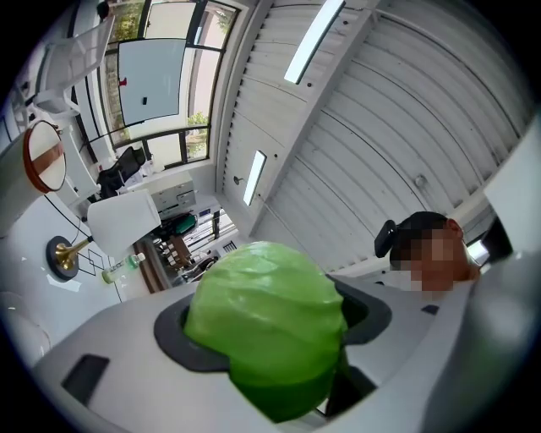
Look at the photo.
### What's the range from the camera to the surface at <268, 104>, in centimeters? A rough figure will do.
149 centimeters

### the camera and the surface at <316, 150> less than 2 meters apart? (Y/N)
Y

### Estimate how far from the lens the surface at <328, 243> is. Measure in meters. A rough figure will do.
1.89 meters

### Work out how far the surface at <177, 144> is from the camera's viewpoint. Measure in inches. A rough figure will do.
77 inches

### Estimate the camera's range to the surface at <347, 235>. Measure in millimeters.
1605 millimeters

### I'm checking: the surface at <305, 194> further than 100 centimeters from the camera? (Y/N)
Y

